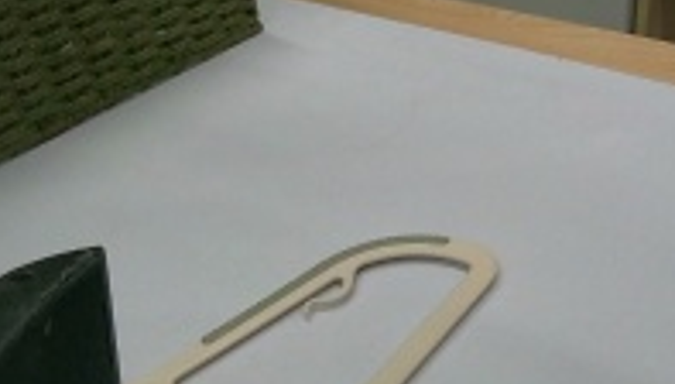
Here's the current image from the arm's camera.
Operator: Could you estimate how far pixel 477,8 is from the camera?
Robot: About 61.6 cm
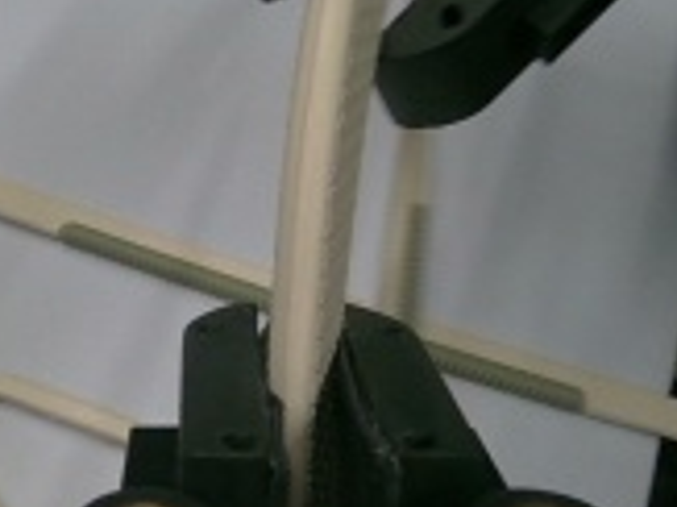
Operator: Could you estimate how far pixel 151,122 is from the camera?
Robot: About 28.1 cm
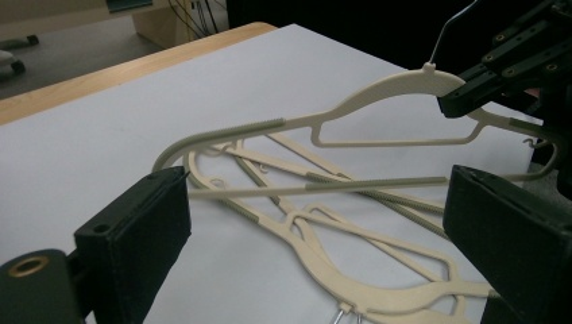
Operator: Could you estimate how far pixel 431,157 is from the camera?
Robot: About 36.3 cm
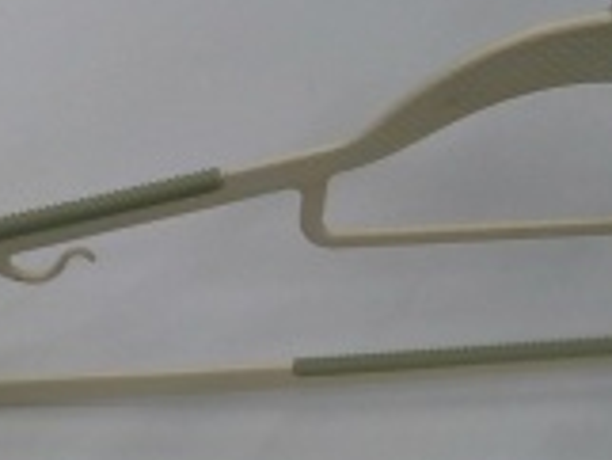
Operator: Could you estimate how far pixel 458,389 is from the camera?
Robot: About 29.6 cm
